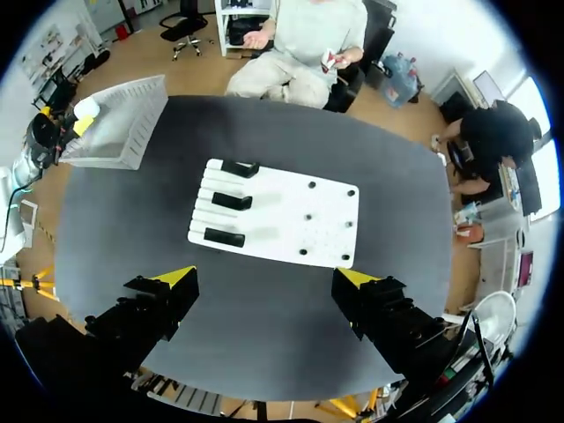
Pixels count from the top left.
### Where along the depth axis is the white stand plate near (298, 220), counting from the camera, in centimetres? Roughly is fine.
Close to 32cm.

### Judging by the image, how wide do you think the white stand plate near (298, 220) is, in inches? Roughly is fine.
6in wide.

